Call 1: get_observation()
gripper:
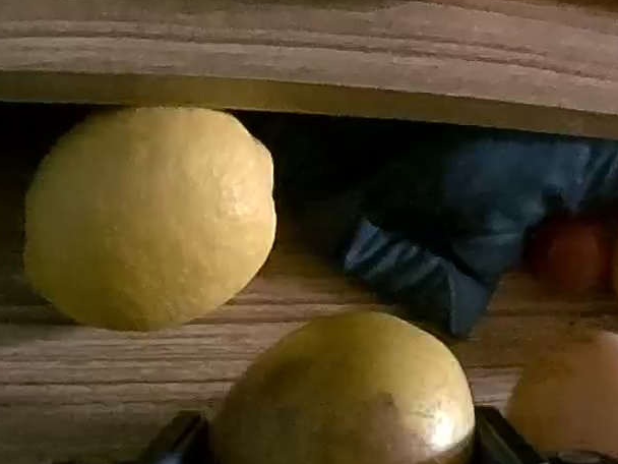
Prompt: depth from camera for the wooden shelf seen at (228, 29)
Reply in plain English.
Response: In camera coordinates, the wooden shelf seen at (228, 29) has a depth of 15.8 centimetres.

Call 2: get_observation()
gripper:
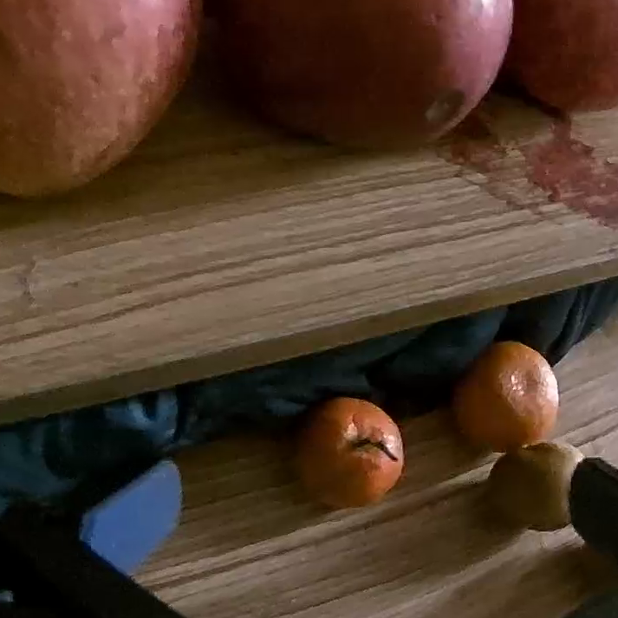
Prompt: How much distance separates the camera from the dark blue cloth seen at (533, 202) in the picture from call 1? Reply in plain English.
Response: The camera sees the dark blue cloth seen at (533, 202) in the picture from call 1 at a depth of 20.5 centimetres.

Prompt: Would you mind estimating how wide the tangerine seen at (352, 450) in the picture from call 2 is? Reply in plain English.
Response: Side to side, the width of the tangerine seen at (352, 450) in the picture from call 2 is about 2.8 centimetres.

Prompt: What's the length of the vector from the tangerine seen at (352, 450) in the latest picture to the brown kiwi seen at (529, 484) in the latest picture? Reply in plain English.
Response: The straight-line distance between the tangerine seen at (352, 450) in the latest picture and the brown kiwi seen at (529, 484) in the latest picture is 4.9 centimetres.

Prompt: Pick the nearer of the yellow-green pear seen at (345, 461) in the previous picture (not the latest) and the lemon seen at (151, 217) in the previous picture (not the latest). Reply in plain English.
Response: The yellow-green pear seen at (345, 461) in the previous picture (not the latest) and the lemon seen at (151, 217) in the previous picture (not the latest) differ in depth, and the closer of them is the yellow-green pear.

